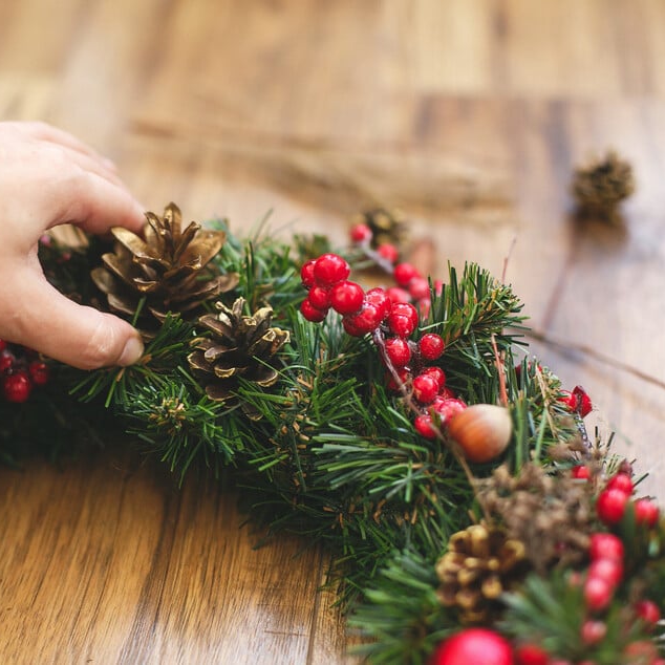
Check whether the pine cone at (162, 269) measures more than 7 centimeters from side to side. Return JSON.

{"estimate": false}

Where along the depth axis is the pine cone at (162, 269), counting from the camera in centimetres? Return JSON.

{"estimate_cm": 41.6}

